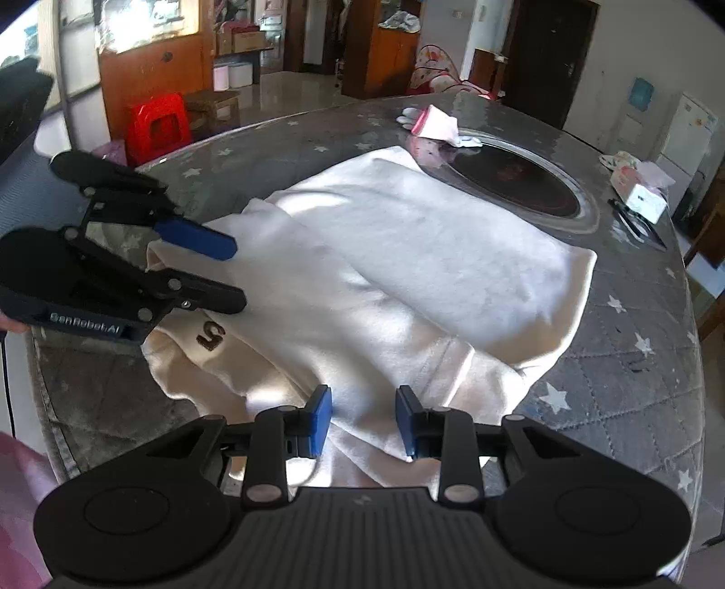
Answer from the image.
Prompt: Estimate how far from the lens the spot at pixel (534, 385) is. Give it in centimeters.
Response: 20.0 centimetres.

Prompt: How much is the distance from the spot at pixel (545, 90) to the spot at pixel (587, 355) (centimeters)?
Response: Roughly 452.8 centimetres.

Prompt: Which is farther out, the spot at pixel (207, 122) or the spot at pixel (587, 355)?
Response: The spot at pixel (207, 122) is further away.

Prompt: I need to know which is nearer the camera, the spot at pixel (584, 212) or the spot at pixel (306, 576).
Response: The spot at pixel (306, 576).

Prompt: What's the camera depth reading for the spot at pixel (545, 90) (centimeters)?
Response: Somewhere near 306.4 centimetres.

